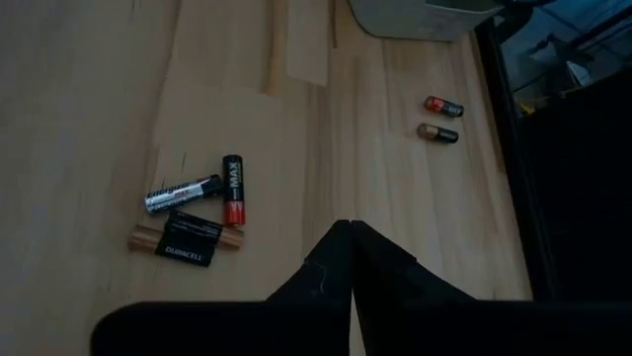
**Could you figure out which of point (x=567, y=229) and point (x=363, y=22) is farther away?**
point (x=567, y=229)

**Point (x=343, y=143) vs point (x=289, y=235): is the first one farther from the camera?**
yep

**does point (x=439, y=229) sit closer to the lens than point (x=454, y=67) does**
yep

